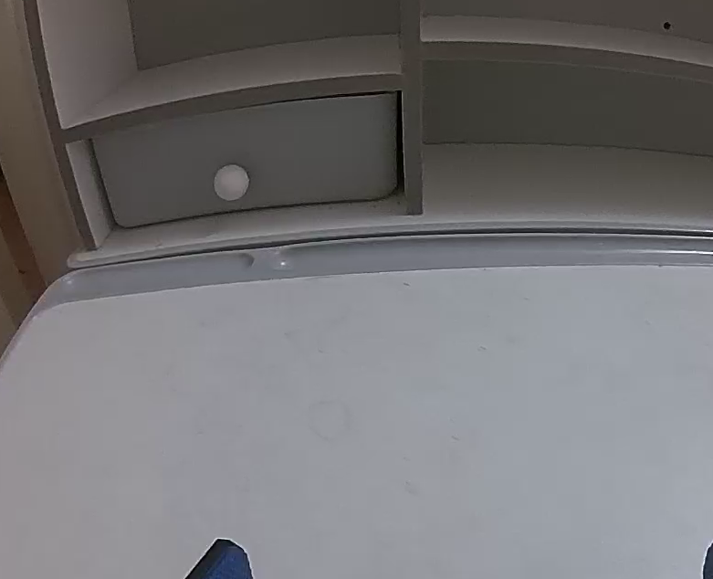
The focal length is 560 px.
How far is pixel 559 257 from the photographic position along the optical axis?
341 mm

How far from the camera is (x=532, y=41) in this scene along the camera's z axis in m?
0.32

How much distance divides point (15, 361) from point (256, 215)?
7.92 inches

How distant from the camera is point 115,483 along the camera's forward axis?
23.1 cm

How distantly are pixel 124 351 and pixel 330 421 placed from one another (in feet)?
0.46

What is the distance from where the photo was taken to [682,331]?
10.76 inches

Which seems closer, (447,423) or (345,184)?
(447,423)

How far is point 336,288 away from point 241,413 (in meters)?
0.10

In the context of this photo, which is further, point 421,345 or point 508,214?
point 508,214

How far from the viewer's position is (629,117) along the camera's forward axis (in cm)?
47.7

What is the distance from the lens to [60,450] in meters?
0.25

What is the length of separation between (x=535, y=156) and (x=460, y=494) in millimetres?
358

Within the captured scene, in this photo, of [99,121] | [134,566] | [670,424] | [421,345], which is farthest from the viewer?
[99,121]

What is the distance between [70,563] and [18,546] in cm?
3.6

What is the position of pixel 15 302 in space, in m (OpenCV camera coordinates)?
(-0.427, -0.004, 0.604)

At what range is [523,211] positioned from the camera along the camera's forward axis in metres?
0.39

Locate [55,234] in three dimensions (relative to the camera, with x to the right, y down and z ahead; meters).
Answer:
(-0.364, -0.079, 0.604)

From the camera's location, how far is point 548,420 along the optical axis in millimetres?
233

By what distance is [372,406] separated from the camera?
25.3 centimetres

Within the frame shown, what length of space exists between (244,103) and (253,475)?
0.783ft

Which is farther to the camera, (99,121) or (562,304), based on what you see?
(99,121)

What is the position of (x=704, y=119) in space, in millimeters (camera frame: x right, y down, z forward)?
(332, -186, 466)

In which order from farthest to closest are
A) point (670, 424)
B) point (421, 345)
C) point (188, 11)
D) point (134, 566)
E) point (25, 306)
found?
point (25, 306) → point (188, 11) → point (421, 345) → point (670, 424) → point (134, 566)
